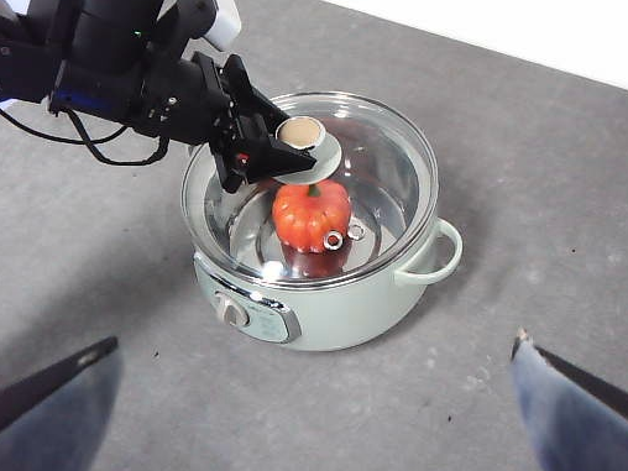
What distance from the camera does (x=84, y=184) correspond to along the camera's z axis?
73.2cm

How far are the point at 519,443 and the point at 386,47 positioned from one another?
599 mm

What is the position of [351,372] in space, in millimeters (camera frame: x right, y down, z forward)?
(37, 135, 545)

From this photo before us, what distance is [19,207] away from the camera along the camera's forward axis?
0.717 m

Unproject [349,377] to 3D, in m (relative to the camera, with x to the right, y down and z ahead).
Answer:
(0.034, 0.139, 0.543)

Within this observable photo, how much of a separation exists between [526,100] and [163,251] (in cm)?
51.5

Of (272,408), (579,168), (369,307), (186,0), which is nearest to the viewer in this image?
(186,0)

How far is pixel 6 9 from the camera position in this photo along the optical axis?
0.340 metres

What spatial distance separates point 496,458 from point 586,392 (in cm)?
43.4

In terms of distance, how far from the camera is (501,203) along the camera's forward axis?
0.659m

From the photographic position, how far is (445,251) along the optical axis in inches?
24.55

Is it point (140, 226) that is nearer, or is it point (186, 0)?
point (186, 0)

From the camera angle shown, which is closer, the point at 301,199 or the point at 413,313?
the point at 301,199

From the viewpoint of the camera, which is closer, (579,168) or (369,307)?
(369,307)

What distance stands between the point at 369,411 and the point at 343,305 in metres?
0.117

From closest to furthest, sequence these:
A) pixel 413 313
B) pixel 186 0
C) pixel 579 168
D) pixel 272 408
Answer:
pixel 186 0 → pixel 272 408 → pixel 413 313 → pixel 579 168

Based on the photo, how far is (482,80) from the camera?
788 millimetres

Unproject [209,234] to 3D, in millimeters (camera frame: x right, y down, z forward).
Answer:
(-97, -1, 518)

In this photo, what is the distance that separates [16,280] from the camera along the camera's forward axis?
2.128 feet

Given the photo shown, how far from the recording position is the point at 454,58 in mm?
824

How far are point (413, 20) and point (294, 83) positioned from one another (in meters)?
0.220

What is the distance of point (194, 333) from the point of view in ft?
1.927

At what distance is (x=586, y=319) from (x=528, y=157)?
0.228 m
